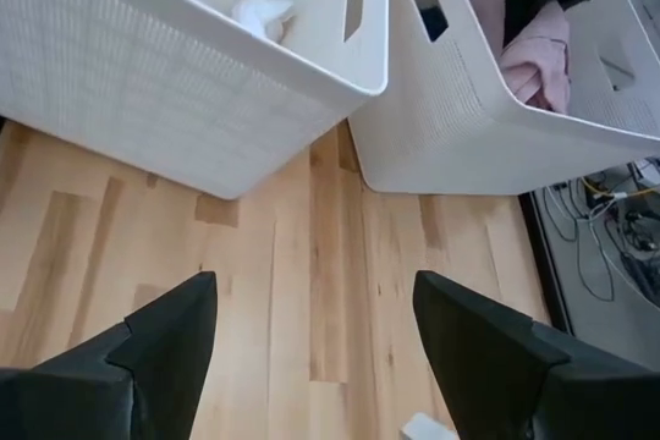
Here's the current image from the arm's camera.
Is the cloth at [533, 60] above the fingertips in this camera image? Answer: Yes.
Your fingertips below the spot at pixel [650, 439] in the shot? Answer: No.
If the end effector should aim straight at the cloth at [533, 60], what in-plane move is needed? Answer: The sideways and vertical offset from the gripper's axis to the cloth at [533, 60] is 25.4 centimeters to the right and 6.9 centimeters up.
